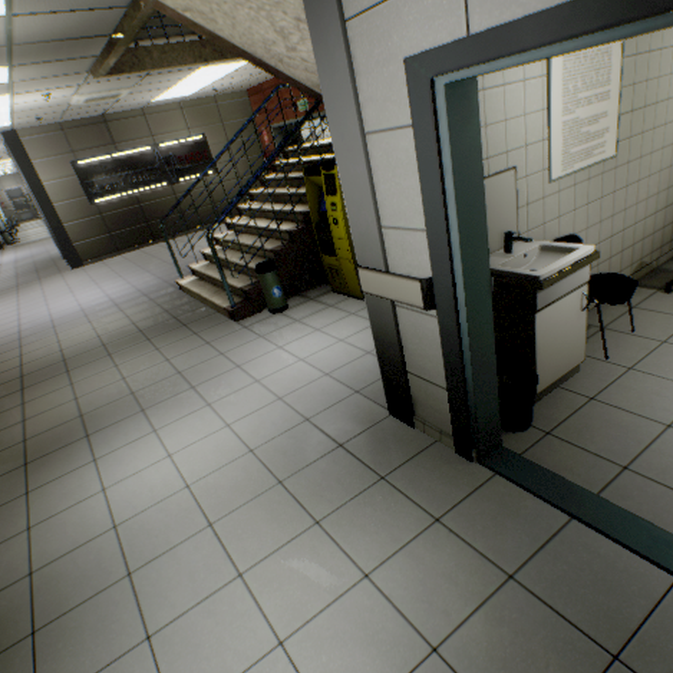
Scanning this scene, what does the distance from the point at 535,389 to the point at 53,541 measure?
3.39m

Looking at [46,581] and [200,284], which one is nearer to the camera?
[46,581]

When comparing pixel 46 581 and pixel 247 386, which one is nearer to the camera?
pixel 46 581

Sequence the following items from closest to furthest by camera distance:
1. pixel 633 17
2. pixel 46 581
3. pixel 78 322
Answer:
pixel 633 17
pixel 46 581
pixel 78 322

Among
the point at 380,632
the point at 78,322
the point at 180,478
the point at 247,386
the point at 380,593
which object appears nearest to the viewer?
the point at 380,632

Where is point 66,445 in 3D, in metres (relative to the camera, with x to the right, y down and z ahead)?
(-2.39, 0.99, 4.21)

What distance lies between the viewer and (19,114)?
9448 millimetres

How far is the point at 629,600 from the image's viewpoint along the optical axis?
1819mm

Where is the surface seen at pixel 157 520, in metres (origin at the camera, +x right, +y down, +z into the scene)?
(-1.17, 1.22, 3.02)

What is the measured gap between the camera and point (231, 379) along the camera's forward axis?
466 cm

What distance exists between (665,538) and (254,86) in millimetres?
14546

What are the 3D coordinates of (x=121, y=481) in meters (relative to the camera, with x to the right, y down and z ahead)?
(-1.61, 1.11, 3.51)

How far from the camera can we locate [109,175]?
41.7 ft

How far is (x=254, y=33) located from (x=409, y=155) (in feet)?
9.55

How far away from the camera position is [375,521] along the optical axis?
8.39 feet

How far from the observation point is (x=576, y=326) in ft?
10.4

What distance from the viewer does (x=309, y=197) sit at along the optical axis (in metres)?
5.93

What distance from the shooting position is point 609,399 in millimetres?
3031

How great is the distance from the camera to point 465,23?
1.78m

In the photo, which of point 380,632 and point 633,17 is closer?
point 633,17

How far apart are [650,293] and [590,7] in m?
3.75

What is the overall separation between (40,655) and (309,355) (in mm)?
3088

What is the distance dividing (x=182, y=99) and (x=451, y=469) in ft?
43.9
